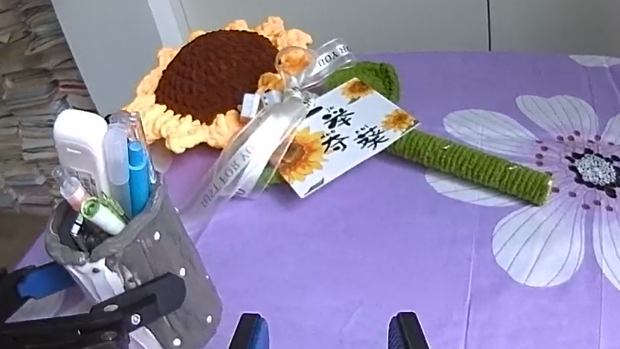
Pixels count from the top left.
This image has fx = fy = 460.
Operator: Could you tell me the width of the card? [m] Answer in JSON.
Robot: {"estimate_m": 0.106}
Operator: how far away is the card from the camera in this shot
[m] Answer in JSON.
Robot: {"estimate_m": 0.359}
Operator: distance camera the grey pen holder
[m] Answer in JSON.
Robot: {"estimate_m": 0.210}
